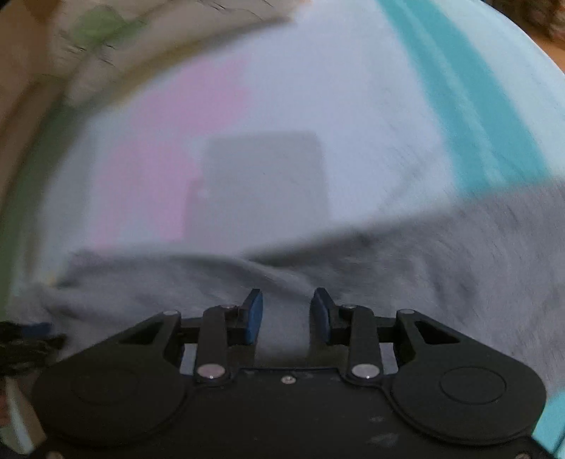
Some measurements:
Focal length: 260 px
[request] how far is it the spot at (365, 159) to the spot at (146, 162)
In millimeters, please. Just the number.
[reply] 196
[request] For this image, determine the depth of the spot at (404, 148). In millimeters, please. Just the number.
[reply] 152
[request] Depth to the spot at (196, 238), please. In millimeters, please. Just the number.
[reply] 165
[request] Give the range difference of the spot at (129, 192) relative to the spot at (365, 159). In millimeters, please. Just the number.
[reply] 51
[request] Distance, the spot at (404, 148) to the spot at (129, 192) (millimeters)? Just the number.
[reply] 229
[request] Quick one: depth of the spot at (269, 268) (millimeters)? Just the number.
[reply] 137
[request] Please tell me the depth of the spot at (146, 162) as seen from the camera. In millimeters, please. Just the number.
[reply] 217
